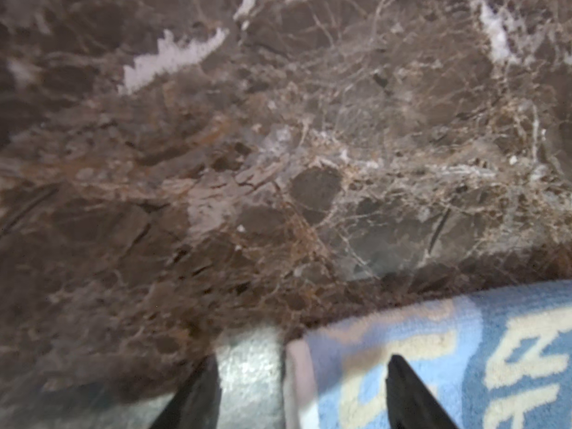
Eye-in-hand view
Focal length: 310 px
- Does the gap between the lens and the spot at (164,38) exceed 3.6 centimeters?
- Yes
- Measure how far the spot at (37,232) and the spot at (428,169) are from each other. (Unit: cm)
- Approximately 11.5 centimeters
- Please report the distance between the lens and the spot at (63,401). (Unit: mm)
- Approximately 94 millimeters
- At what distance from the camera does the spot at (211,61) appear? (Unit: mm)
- Approximately 82 millimeters
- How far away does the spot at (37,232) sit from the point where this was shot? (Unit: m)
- Approximately 0.082 meters
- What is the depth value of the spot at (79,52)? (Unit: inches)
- Approximately 3.0 inches
